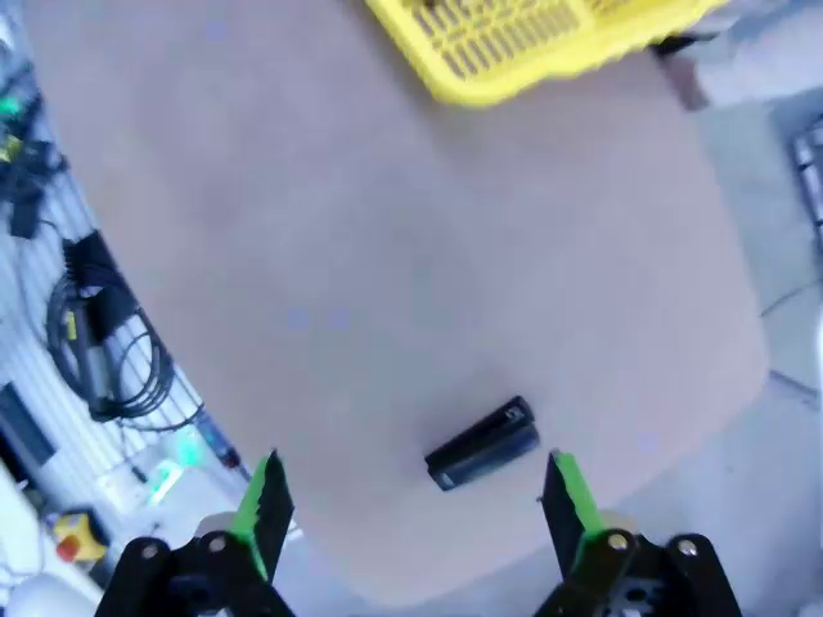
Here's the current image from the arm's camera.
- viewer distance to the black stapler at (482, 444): 42.9 centimeters
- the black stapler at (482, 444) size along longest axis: 11.2 centimeters
